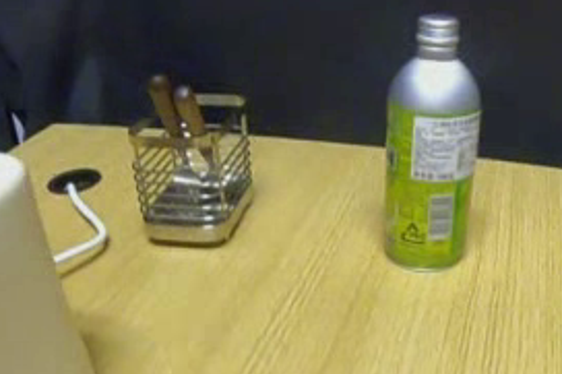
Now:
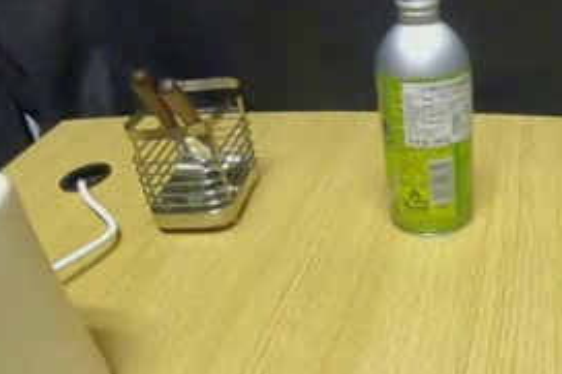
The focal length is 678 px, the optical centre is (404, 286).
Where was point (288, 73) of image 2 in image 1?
[286, 100]
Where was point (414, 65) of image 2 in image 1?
[427, 99]
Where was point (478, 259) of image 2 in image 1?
[469, 296]
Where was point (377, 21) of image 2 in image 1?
[393, 54]
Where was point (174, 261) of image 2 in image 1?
[163, 273]
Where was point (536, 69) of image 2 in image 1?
[532, 118]
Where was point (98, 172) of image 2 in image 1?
[87, 178]
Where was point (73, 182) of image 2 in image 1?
[62, 185]
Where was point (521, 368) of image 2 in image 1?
out of view
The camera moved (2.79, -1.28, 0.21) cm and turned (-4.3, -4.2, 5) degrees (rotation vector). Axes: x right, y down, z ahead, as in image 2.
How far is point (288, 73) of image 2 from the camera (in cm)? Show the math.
In image 1: (286, 100)
Lens distortion: too large to triangulate
Depth ≈ 81.5 cm
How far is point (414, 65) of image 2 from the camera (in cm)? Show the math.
In image 1: (427, 99)
Lens distortion: too large to triangulate
Depth ≈ 41.8 cm
